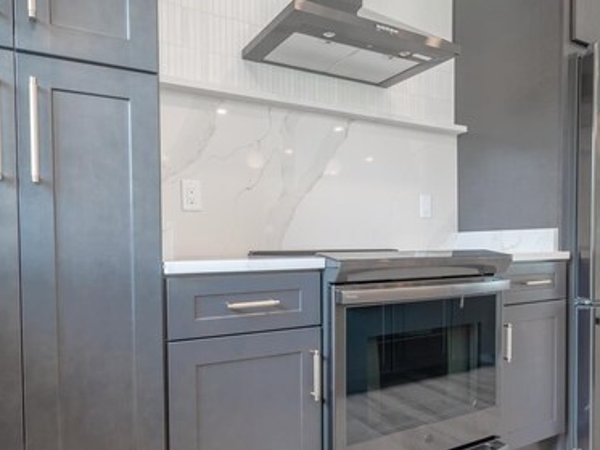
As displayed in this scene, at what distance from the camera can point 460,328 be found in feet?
5.50

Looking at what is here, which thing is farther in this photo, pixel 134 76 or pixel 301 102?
pixel 301 102

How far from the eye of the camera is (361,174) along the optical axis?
7.49ft

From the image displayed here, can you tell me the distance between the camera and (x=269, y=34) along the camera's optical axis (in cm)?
174

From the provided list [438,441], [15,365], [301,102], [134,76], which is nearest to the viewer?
[15,365]

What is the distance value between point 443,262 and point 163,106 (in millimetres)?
1267

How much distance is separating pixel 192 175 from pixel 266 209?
372 millimetres

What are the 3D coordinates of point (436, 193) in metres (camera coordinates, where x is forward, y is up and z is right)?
(2.54, 0.17, 0.78)

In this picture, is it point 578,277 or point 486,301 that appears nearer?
point 486,301

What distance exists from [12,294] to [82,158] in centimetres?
38

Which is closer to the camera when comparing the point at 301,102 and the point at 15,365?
the point at 15,365

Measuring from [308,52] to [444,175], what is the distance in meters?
1.13

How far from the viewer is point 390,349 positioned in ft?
4.89

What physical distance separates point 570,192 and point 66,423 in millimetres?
2237

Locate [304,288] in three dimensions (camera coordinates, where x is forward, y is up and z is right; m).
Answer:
(1.35, -0.20, 0.01)

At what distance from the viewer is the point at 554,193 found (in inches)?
83.5

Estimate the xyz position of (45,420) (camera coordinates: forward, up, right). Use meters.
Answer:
(1.02, -0.48, -0.63)

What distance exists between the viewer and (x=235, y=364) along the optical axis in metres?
1.24

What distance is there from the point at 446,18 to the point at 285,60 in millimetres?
1188

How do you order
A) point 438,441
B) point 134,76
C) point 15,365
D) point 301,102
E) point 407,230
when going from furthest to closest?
1. point 407,230
2. point 301,102
3. point 438,441
4. point 134,76
5. point 15,365

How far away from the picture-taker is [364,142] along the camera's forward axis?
7.54 ft

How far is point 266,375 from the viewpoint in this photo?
4.19 feet

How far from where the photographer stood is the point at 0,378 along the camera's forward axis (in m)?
0.98
